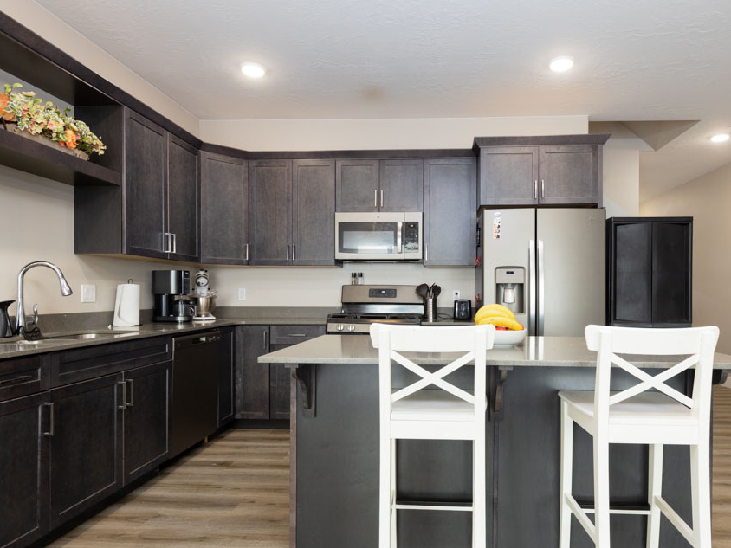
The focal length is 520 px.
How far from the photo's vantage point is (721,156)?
223 inches

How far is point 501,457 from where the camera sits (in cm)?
205

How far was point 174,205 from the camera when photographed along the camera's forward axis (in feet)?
13.1

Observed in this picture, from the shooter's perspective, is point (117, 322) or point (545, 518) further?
point (117, 322)

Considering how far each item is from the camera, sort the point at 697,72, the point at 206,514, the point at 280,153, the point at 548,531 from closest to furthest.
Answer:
the point at 548,531 < the point at 206,514 < the point at 697,72 < the point at 280,153

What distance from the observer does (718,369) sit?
1.80m

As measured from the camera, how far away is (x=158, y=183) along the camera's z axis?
12.5ft

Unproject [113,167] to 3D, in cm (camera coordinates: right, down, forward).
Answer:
(-155, -66, 338)

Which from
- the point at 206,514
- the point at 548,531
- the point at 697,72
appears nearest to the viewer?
the point at 548,531

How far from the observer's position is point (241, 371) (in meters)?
4.24

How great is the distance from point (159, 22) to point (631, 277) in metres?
4.02

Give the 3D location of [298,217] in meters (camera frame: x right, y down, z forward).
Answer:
(-0.57, -0.48, 4.54)

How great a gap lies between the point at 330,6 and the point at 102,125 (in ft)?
5.31

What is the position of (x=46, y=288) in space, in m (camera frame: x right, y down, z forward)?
(-1.85, 0.09, 3.18)

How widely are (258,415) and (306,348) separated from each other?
2.30 m

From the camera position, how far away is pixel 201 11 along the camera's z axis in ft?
9.84

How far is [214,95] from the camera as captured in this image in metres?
4.29

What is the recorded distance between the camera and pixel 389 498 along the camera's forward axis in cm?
168

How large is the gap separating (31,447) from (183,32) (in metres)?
2.41

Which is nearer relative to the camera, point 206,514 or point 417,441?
point 417,441

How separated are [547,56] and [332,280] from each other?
8.37 feet

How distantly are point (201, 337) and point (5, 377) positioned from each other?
1.66 meters
